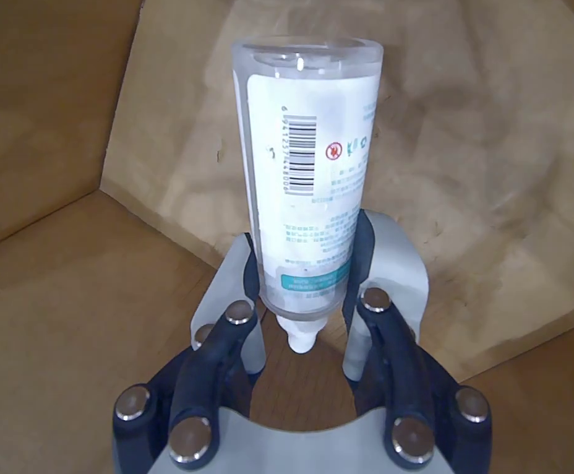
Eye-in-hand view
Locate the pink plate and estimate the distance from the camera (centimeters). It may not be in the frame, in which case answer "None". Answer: None
Find a white label. Give the pixel, then the depth in centimeters. It may not be in the frame, in which case answer "None". Answer: x=306, y=174, 8 cm
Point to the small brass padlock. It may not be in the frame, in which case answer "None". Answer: None
